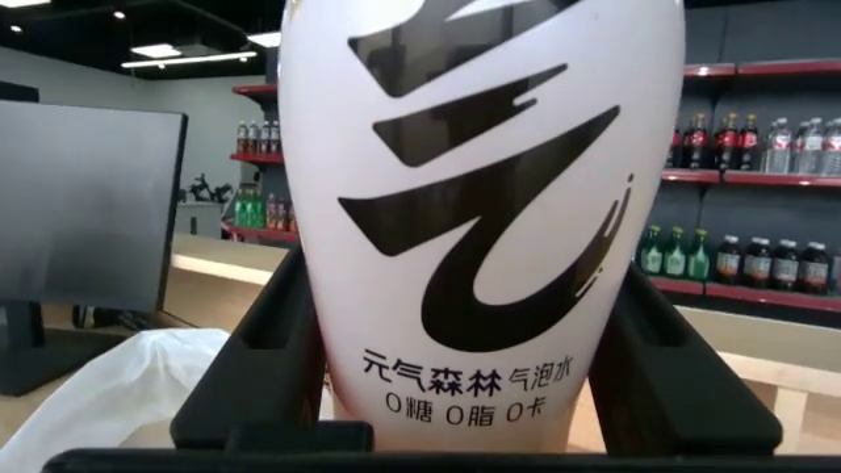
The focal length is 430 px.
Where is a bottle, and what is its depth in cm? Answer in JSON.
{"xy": [728, 258], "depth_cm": 146.7}
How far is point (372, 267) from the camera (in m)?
0.07
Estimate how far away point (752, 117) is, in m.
1.48
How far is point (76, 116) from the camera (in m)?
0.66
